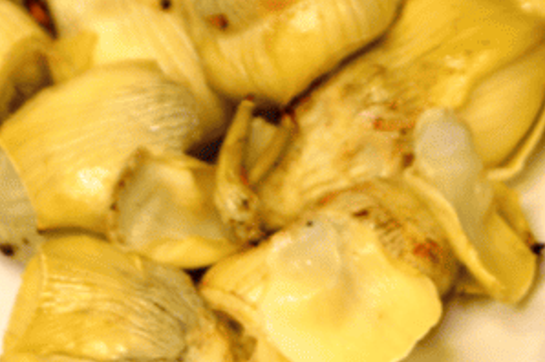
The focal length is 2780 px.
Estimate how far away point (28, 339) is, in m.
0.411
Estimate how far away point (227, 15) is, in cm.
44.2
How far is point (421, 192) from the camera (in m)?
0.424
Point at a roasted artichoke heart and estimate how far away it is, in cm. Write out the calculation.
Position in the image: (412, 79)
Edge pixels: (258, 185), (544, 24)
Size in pixels = √((544 − 258)² + (185 − 24)²) = 328 px
True size ≈ 5.2 cm
Distance = focal length × true size ÷ size in pixels = 2780 × 5.2 ÷ 328 = 44.1 cm
